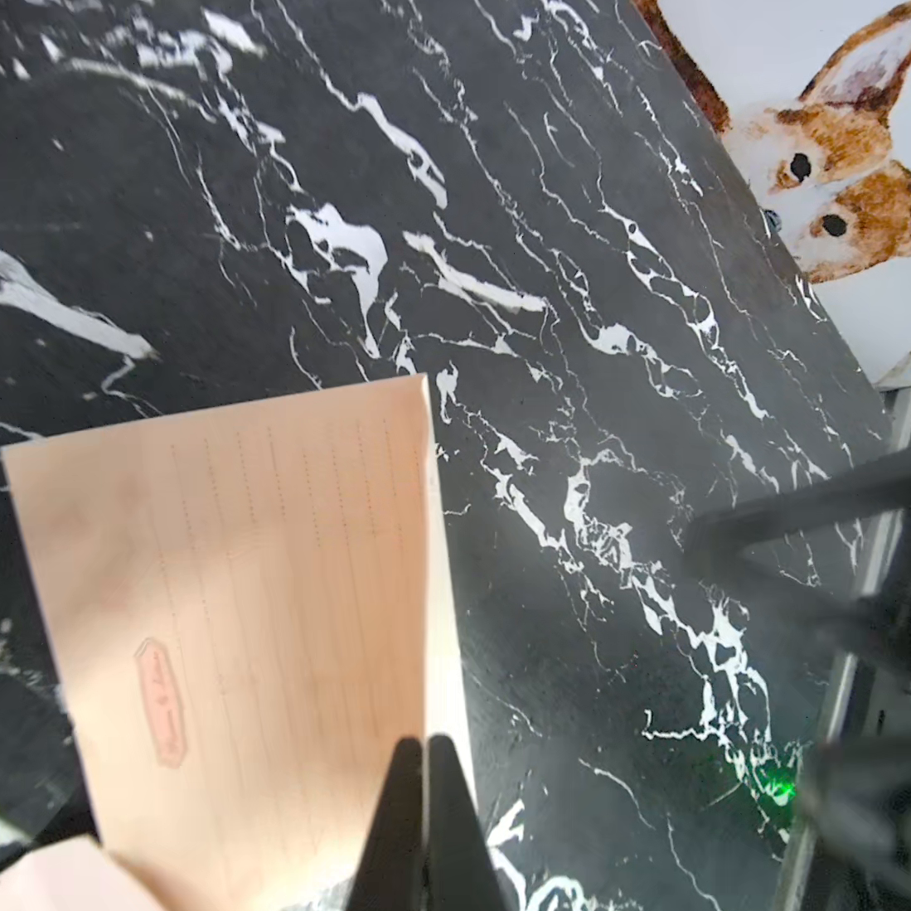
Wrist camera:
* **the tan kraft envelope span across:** 12 cm
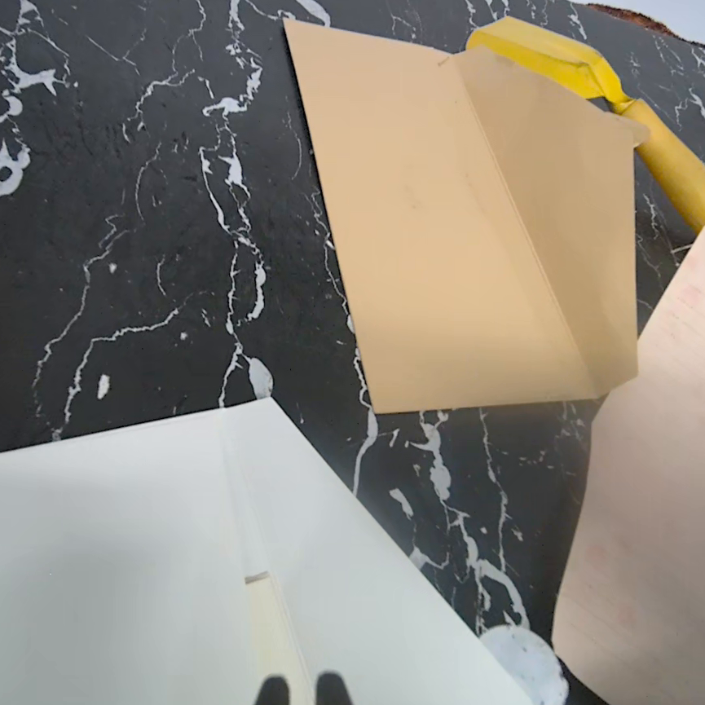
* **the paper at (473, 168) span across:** 14 cm
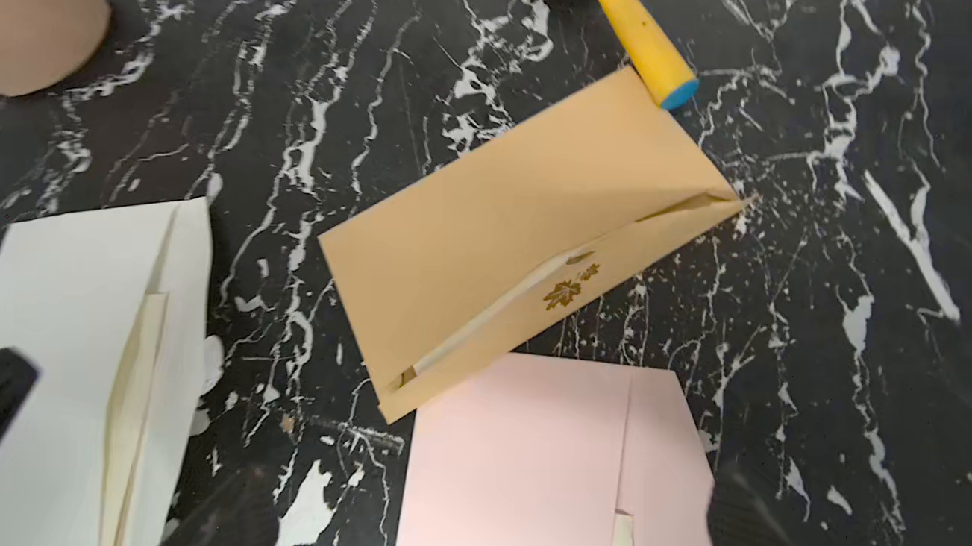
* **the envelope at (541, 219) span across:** 11 cm
